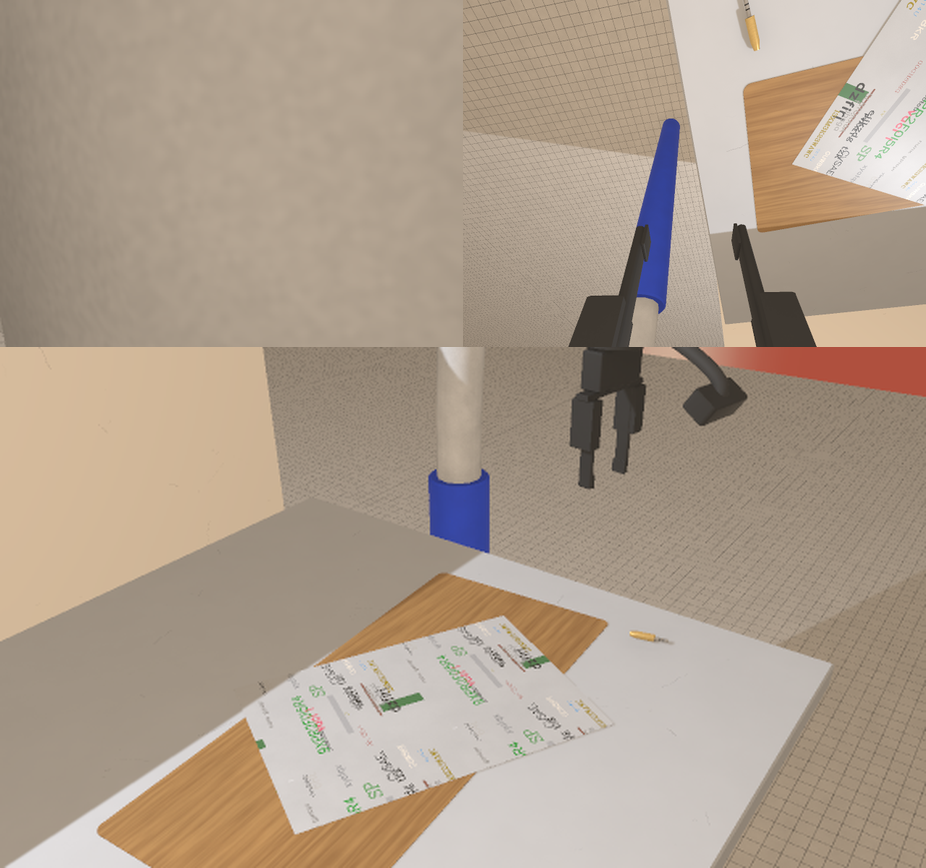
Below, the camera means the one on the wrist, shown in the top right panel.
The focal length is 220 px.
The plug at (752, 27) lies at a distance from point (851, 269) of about 430 mm.
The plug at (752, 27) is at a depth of 188 mm.
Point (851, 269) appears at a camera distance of 398 mm.
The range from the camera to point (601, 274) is 1847 mm.
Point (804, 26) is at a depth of 196 mm.
